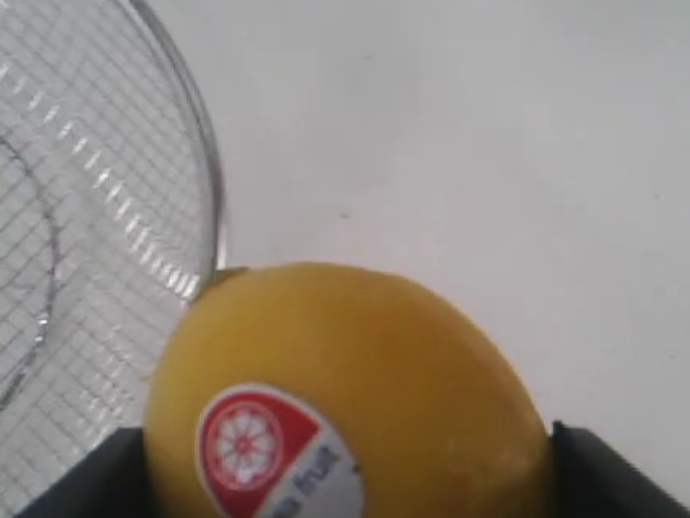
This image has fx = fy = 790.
the spot at <594, 89> camera distance ... 339 millimetres
depth of the spot at <211, 365> ... 99 millimetres
lemon visible ... yes
